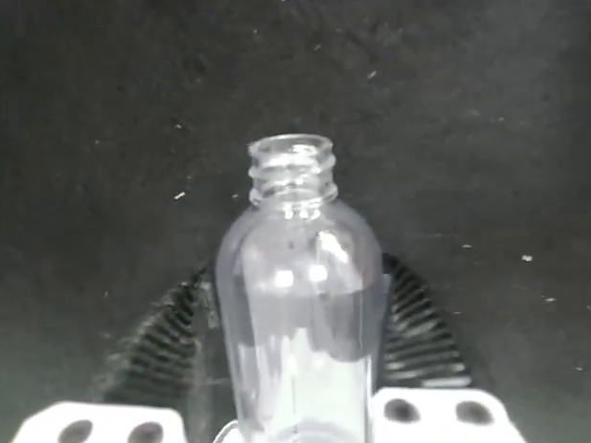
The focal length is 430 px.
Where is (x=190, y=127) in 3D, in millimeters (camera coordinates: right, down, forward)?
(-30, -27, 122)

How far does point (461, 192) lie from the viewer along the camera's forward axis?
132 millimetres

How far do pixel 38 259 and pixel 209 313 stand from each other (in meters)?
0.065

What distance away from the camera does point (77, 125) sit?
0.394 ft

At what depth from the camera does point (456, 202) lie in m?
0.133

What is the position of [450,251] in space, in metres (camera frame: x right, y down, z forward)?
(0.050, 0.010, 0.139)

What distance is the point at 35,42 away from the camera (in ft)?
0.366

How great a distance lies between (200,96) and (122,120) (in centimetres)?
2.3

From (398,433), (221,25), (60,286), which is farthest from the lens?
(60,286)

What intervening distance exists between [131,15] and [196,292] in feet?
0.240

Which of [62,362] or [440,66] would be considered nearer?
[440,66]

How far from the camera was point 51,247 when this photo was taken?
0.134m

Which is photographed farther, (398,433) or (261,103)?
(261,103)

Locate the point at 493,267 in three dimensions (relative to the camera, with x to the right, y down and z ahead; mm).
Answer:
(65, 15, 142)

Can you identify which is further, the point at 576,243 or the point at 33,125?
the point at 576,243

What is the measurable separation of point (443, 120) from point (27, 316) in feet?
0.476

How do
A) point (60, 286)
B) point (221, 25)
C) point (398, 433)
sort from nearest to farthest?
point (398, 433)
point (221, 25)
point (60, 286)

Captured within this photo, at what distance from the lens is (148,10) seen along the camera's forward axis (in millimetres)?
110

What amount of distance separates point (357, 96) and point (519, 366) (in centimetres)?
11.4

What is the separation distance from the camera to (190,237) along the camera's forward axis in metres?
0.134

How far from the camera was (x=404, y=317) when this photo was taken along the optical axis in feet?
0.336

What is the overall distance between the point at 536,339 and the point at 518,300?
0.019 meters

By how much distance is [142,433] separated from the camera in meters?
0.076
